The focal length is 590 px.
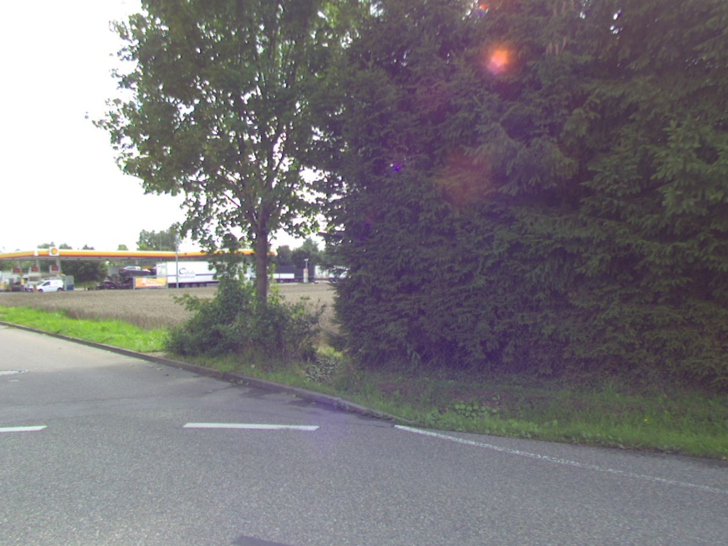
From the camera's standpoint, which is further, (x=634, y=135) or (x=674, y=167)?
(x=634, y=135)

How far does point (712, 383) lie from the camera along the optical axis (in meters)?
7.49

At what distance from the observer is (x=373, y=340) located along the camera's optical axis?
9304 mm

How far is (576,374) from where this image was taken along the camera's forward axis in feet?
27.1

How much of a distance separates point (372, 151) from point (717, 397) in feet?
17.7

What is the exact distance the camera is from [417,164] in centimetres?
847

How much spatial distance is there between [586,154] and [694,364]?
114 inches

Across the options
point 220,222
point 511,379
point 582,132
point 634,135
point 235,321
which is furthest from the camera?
point 220,222

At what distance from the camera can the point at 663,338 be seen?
7.54m

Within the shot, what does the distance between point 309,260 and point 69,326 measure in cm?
1359

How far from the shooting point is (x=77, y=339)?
1677 centimetres

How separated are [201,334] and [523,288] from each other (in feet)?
20.9

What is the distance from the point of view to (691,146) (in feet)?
21.4

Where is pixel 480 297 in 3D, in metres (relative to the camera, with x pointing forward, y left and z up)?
(8.33, -1.62, -0.33)

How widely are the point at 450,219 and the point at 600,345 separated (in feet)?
8.40

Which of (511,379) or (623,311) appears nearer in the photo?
(623,311)

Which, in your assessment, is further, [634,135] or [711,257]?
[634,135]

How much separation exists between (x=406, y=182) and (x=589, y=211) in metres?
2.48

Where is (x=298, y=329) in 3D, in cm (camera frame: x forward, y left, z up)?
(1043, 118, -98)

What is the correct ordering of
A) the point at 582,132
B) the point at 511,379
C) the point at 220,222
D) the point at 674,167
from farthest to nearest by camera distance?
the point at 220,222
the point at 511,379
the point at 582,132
the point at 674,167

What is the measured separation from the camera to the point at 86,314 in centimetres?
2123

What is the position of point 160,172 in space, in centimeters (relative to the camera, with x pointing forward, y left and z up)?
(1098, 388, 186)

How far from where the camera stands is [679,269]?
7272 millimetres
